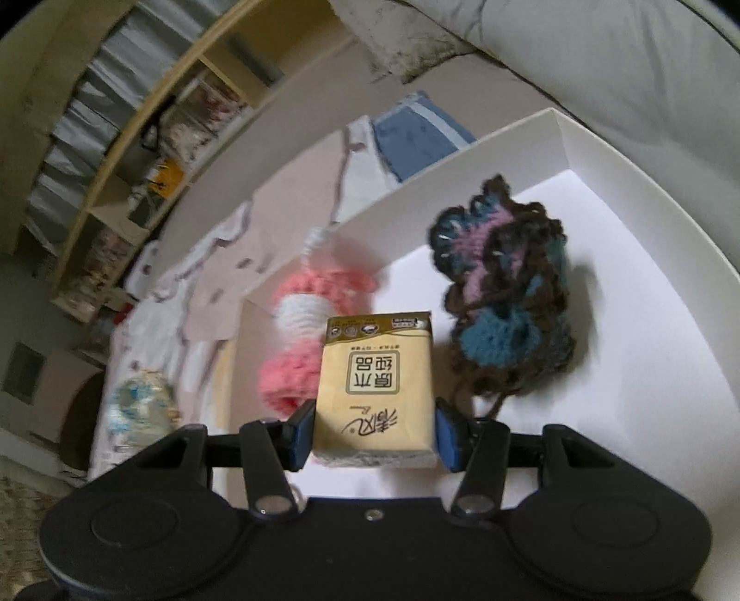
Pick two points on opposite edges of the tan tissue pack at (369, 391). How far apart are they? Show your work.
Actual size: about 4.5 cm
Edge pixels: (318, 393), (431, 389)
Size in pixels = sqrt((431 - 318)^2 + (393 - 389)^2) = 113 px
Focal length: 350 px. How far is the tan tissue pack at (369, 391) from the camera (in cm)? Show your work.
Distance from the camera = focal length * actual size / size in pixels = 350 * 4.5 / 113 = 13.9 cm
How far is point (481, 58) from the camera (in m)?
0.383
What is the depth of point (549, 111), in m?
0.165
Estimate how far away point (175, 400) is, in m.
0.359
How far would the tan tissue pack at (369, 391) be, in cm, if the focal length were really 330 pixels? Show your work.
Distance from the camera = focal length * actual size / size in pixels = 330 * 4.5 / 113 = 13.1 cm
